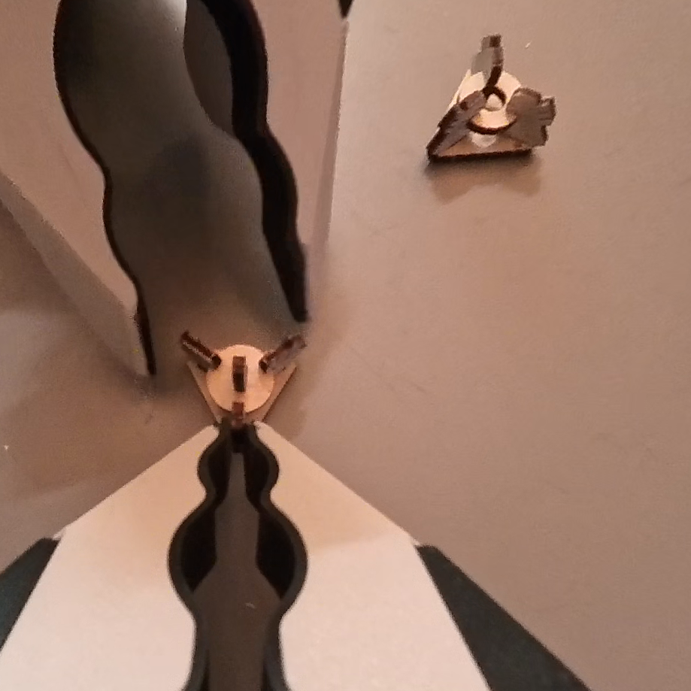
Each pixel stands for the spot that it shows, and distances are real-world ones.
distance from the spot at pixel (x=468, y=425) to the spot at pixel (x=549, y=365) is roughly 0.028 metres
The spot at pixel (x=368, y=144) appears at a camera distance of 0.198 metres.
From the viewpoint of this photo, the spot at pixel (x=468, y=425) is 0.172 metres away.
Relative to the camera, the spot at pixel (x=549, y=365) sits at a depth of 0.181 metres.
